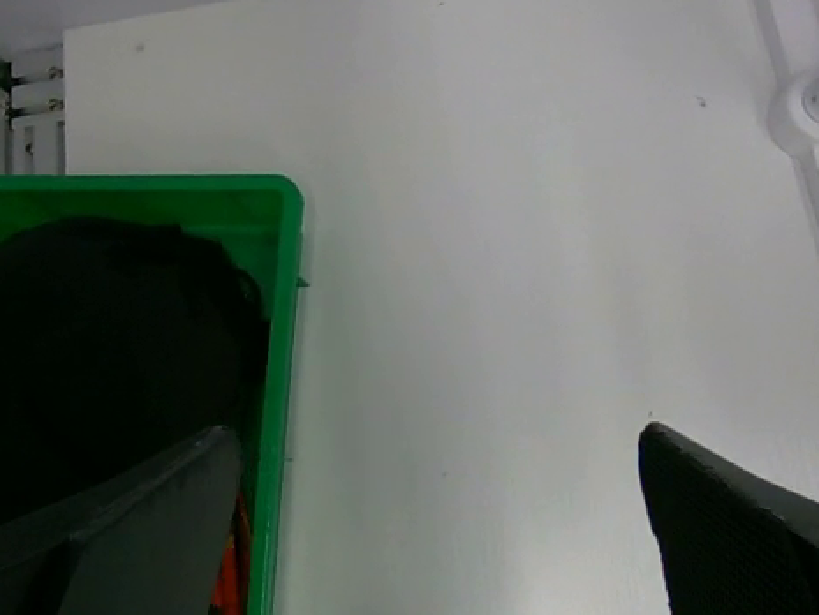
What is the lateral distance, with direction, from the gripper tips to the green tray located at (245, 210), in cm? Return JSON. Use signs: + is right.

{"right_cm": -13.2}

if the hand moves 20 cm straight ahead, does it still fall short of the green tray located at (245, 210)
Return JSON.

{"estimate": true}

